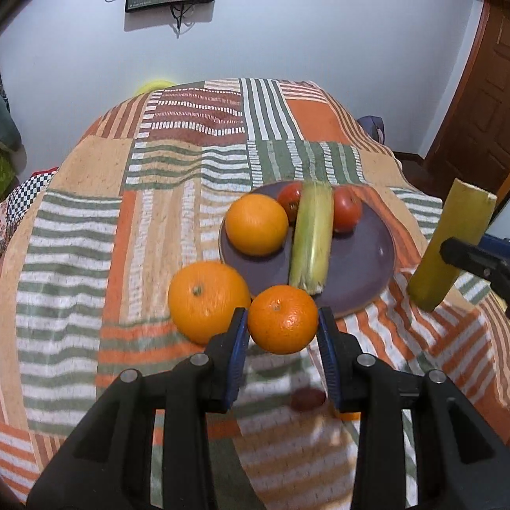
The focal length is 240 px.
[INFO] the small orange @ (282, 321) width (real): 3 cm
[INFO] farther from lens, the tomato @ (347, 204) or the small orange @ (282, 321): The tomato
[INFO] farther target (the large orange @ (206, 293), the dark plate @ (361, 271)): The dark plate
[INFO] the small orange @ (282, 321) to the dark plate @ (361, 271) dist: 17 cm
